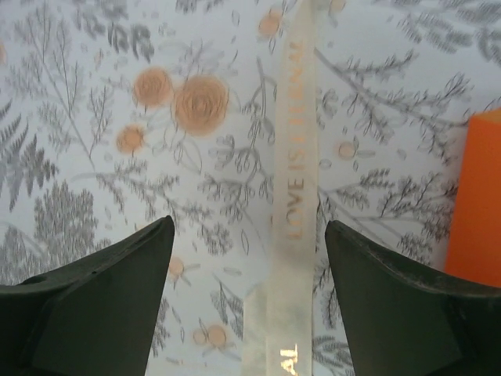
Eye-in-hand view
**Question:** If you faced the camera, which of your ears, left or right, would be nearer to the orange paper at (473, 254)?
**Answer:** left

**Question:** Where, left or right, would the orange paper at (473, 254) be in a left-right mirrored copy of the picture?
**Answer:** left

